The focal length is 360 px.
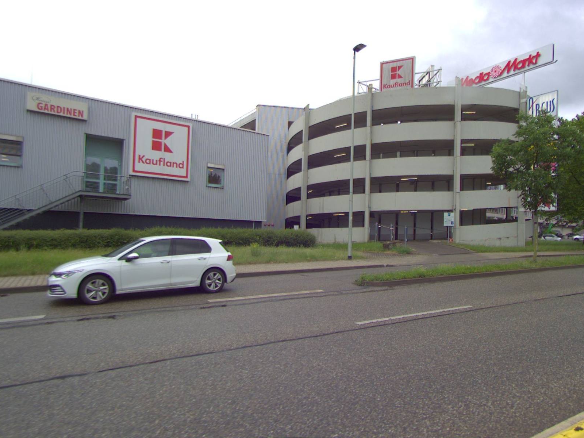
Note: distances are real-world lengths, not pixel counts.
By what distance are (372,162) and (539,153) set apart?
17290mm

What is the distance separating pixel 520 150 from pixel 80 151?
24.1m

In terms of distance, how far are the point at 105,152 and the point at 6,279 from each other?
15.9 m

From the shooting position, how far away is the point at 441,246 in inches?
989

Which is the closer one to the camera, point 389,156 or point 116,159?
point 116,159

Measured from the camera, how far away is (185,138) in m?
26.0

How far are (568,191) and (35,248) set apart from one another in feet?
145

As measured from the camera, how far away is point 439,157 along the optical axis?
3031cm

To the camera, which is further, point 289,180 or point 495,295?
point 289,180

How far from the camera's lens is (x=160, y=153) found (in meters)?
25.0

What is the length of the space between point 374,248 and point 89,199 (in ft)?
63.2

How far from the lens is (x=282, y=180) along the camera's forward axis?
43.2 metres

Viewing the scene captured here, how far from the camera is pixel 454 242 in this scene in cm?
2750

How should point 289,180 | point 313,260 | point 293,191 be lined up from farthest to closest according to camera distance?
point 293,191, point 289,180, point 313,260

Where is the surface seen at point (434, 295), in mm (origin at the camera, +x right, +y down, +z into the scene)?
(3353, 1717, 8344)

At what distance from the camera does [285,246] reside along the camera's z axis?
1974 cm

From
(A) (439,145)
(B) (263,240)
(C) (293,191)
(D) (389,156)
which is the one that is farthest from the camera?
(C) (293,191)

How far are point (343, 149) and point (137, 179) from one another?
755 inches

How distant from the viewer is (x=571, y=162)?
33.7 metres

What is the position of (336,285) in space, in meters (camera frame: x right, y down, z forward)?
(1.25, 1.80, 10.04)

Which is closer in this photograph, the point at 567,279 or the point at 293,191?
the point at 567,279

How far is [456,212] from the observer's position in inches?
1168

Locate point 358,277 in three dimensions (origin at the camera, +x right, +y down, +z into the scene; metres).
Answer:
(1.96, 1.66, 10.51)
